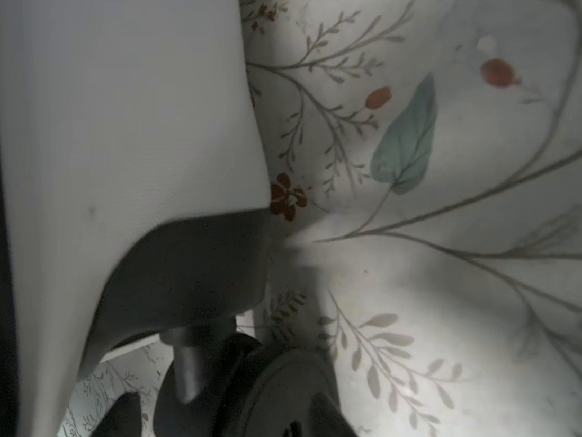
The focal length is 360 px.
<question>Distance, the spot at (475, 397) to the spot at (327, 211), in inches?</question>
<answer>Around 2.7 inches.</answer>
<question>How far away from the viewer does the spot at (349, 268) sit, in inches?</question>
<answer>Around 5.4 inches.</answer>
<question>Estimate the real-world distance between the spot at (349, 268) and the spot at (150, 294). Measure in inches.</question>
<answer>Around 2.9 inches.</answer>
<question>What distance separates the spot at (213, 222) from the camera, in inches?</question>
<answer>Around 3.9 inches.</answer>
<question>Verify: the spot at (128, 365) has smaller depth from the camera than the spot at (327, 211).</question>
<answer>No.</answer>
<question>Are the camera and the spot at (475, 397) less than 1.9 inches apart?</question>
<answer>No.</answer>
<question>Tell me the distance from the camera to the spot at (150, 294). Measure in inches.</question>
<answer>Around 3.5 inches.</answer>
